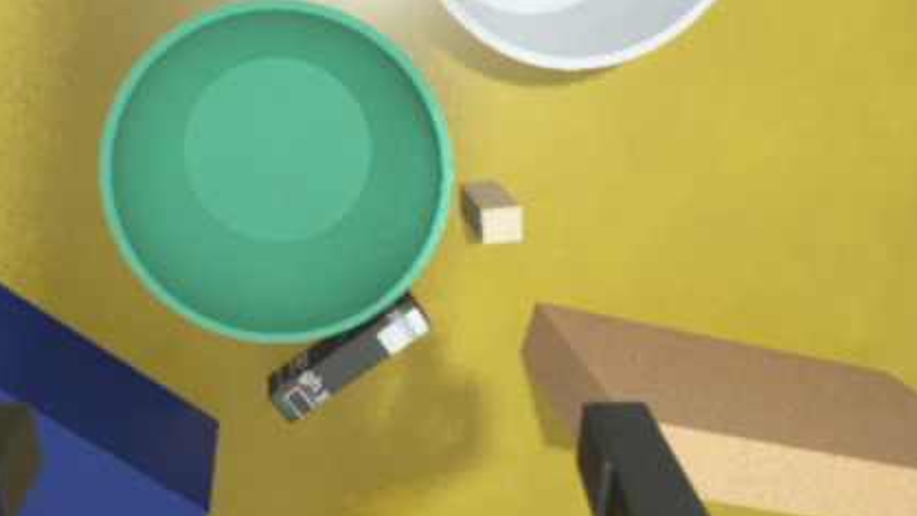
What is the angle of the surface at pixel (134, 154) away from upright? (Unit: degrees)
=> around 21°
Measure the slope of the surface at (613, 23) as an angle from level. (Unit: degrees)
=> around 79°
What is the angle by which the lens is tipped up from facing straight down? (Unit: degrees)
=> around 21°
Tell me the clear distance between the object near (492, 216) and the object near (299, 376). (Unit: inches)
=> around 1.7 inches
